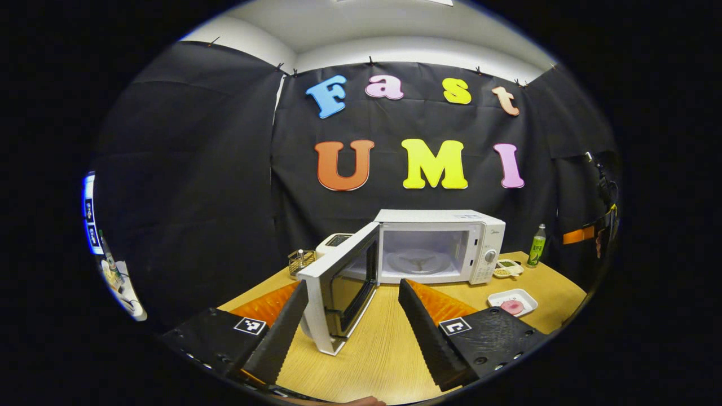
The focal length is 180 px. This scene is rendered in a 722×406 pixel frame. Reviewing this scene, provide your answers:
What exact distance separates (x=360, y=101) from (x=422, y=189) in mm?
641

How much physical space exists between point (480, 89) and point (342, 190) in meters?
1.105

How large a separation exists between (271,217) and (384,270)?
64.5 cm

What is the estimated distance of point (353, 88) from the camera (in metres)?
0.838

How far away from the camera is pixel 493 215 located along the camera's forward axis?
29.49 inches

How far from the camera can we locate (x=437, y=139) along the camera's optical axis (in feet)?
2.636

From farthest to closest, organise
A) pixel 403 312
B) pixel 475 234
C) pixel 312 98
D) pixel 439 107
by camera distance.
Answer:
pixel 312 98 > pixel 439 107 > pixel 475 234 > pixel 403 312

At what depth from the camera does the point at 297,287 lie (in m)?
0.126

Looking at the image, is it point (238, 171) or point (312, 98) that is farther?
point (312, 98)

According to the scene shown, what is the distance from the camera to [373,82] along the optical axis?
81.7 centimetres

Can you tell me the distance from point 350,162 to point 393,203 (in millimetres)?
312

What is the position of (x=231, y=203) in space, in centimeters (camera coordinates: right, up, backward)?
(-57.8, 1.9, -66.7)

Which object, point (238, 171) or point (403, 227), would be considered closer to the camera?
point (403, 227)

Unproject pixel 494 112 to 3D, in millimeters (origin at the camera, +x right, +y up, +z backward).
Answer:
(779, 618, -679)

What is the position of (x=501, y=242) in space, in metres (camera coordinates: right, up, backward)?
(0.416, -0.119, -0.399)

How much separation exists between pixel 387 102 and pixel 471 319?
41.20 inches

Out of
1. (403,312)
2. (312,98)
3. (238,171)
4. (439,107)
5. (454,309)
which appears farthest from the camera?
(312,98)

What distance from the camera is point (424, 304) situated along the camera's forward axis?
98mm

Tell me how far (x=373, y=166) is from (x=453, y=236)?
0.522 meters

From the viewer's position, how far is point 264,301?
9.6 cm

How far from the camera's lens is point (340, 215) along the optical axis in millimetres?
876

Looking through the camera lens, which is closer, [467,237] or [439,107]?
[467,237]

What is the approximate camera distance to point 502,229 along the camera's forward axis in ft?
1.292
